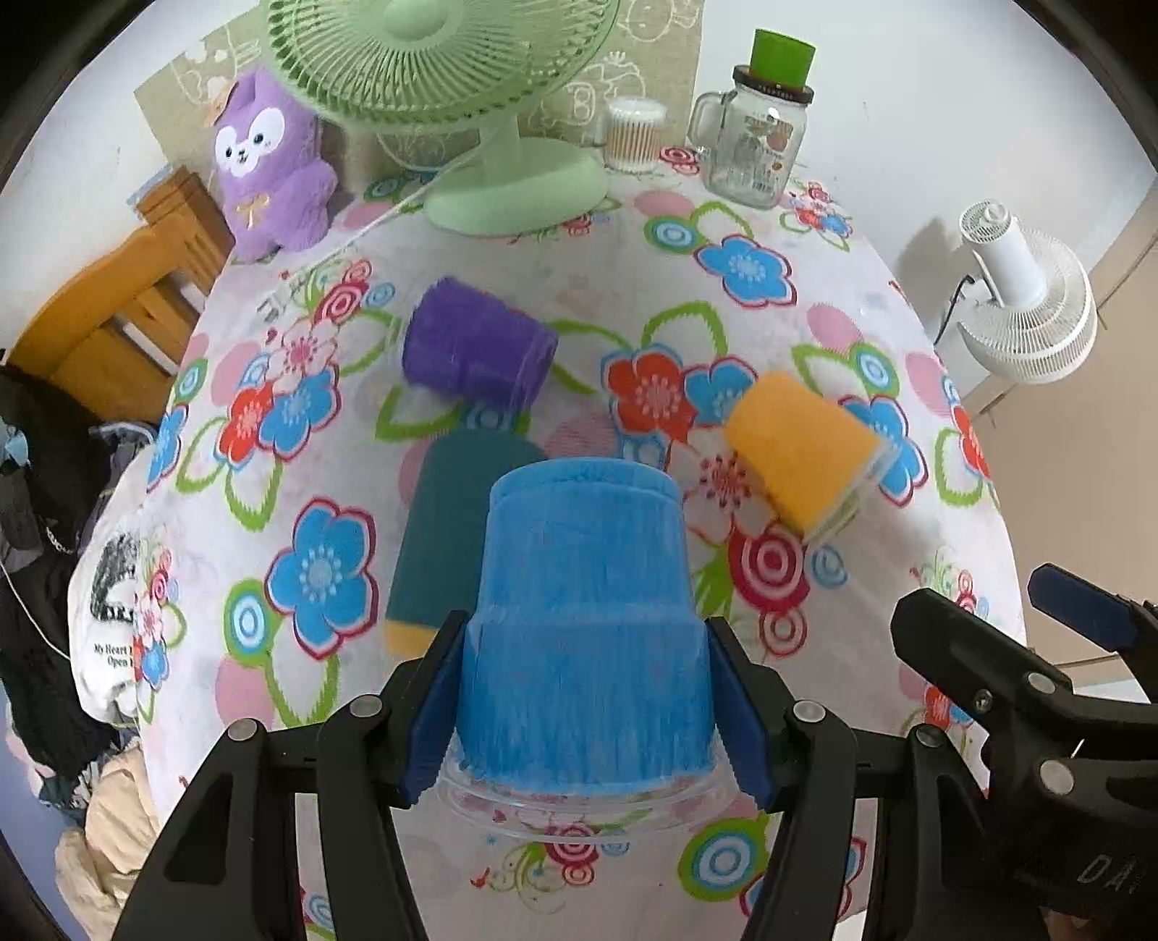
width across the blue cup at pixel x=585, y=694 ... 5.3 centimeters
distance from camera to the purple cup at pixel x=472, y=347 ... 21.4 centimeters
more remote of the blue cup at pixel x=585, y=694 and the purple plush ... The purple plush
